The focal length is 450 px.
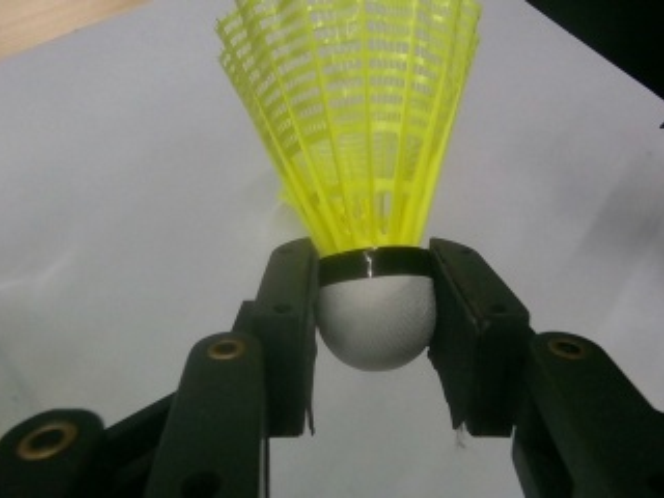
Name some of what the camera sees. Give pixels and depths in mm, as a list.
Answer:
- held shuttlecock [360,196]: 80 mm

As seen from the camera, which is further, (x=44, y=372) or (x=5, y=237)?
(x=5, y=237)

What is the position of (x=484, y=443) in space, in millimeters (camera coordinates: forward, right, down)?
(272, 92, 118)

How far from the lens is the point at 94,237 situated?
27.6 centimetres

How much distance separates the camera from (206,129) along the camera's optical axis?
0.328m

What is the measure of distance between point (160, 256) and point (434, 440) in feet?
0.659

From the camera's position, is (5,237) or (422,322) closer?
(422,322)

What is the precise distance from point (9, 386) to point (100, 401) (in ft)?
0.151

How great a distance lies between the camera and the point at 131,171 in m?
0.301

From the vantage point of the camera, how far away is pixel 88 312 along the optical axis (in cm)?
25.7

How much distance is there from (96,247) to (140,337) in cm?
6.4

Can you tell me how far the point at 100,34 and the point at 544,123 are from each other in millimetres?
380

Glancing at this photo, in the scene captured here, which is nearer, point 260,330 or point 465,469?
point 260,330

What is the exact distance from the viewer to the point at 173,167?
12.17 inches

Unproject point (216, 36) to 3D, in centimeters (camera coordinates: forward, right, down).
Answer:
(36.9, -9.5, -17.5)

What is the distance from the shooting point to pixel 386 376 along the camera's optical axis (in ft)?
0.910

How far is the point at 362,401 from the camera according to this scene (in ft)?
0.878

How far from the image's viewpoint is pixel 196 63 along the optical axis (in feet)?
1.156
